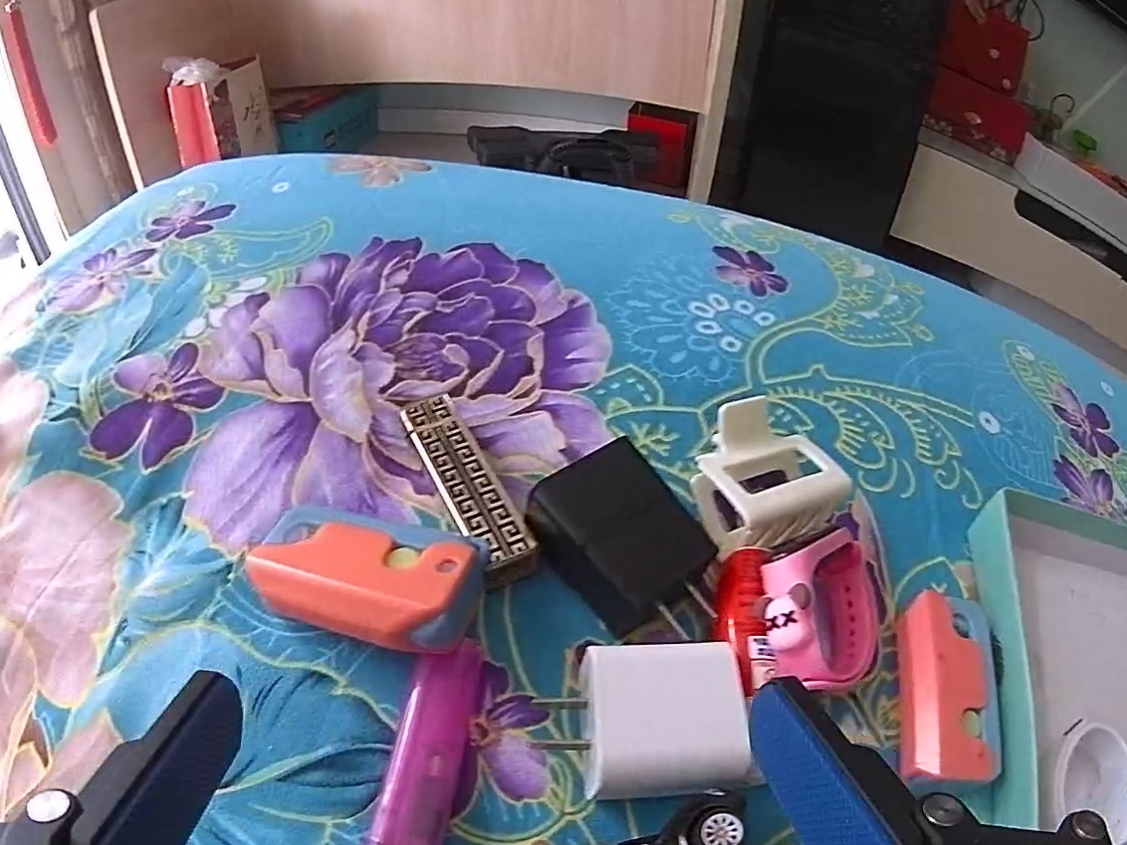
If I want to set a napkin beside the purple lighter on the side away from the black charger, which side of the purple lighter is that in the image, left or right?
Left
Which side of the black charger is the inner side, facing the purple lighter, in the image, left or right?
Left
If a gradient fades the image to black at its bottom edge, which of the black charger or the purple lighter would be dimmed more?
The purple lighter
